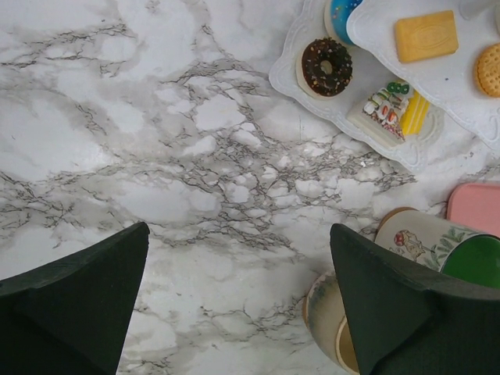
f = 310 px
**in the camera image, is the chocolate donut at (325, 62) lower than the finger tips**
no

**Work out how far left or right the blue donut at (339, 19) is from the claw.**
right 0.11 m

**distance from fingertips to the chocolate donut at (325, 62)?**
0.28 m

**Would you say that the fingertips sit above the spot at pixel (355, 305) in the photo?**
yes

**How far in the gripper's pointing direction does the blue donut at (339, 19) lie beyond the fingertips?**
0.29 m

